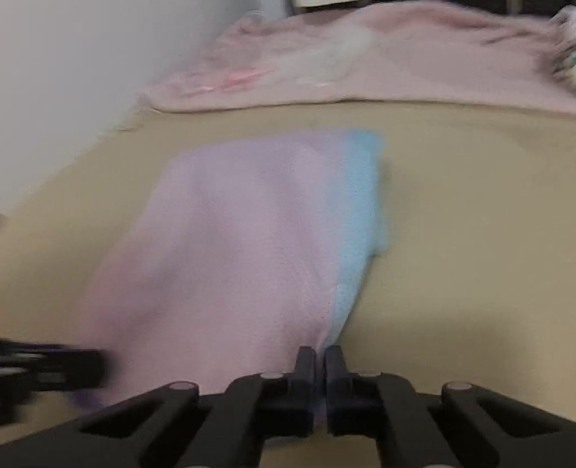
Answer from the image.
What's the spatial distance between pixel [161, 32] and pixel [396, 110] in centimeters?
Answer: approximately 43.1 cm
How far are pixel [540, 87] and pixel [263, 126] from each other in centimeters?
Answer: approximately 31.3 cm
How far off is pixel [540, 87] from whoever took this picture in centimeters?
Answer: approximately 37.8 cm
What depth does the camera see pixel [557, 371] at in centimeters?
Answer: approximately 14.2 cm
